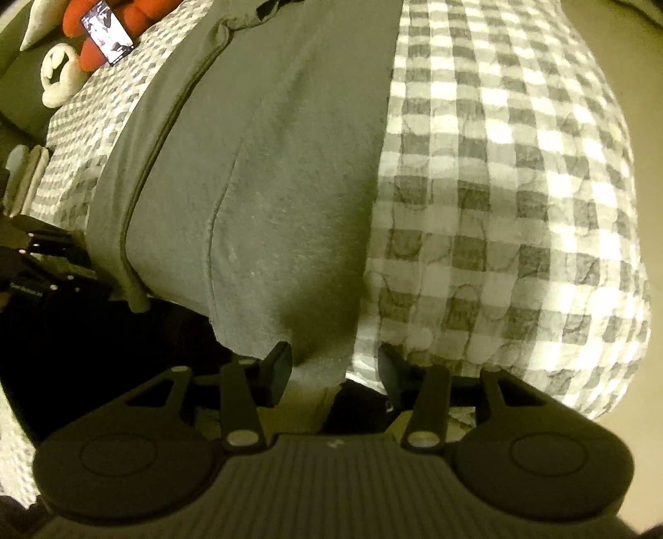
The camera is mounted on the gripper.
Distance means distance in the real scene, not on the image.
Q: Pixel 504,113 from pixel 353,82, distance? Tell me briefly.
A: Approximately 0.100 m.
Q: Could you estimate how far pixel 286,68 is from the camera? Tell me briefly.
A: I'd say 0.199 m.
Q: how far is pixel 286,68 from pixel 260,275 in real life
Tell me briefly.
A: roughly 0.163 m
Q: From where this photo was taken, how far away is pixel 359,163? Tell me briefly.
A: Depth: 0.164 m.
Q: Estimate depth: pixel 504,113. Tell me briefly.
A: 0.146 m.
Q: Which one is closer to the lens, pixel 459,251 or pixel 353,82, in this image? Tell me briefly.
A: Going with pixel 459,251.
